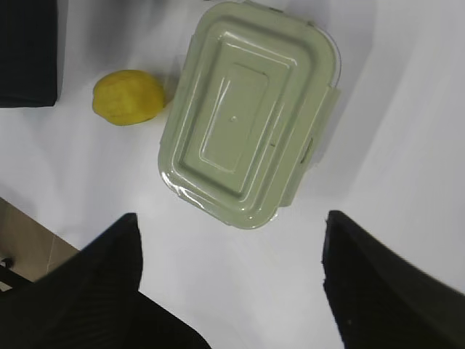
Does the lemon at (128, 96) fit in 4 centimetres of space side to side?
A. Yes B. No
B
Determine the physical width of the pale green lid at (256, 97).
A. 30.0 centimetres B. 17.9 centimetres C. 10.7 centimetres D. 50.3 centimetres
C
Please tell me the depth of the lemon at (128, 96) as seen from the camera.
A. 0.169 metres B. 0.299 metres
B
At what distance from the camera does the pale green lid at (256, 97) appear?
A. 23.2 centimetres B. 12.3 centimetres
A
